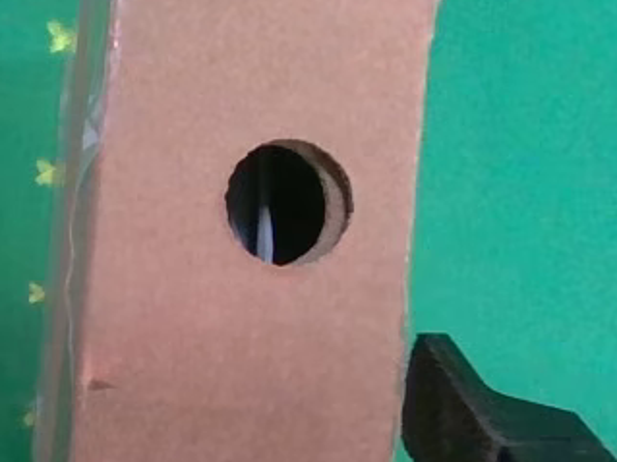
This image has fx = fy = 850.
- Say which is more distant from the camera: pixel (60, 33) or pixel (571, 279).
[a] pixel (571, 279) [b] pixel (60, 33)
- [a] pixel (571, 279)
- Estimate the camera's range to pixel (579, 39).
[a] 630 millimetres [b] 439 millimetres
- [b] 439 millimetres
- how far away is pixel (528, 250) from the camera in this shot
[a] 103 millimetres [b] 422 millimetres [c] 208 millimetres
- [b] 422 millimetres
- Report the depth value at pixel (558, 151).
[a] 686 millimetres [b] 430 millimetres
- [b] 430 millimetres
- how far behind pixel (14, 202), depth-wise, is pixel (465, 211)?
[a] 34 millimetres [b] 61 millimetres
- [b] 61 millimetres
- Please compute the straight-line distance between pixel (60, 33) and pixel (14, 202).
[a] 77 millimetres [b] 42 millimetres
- [a] 77 millimetres
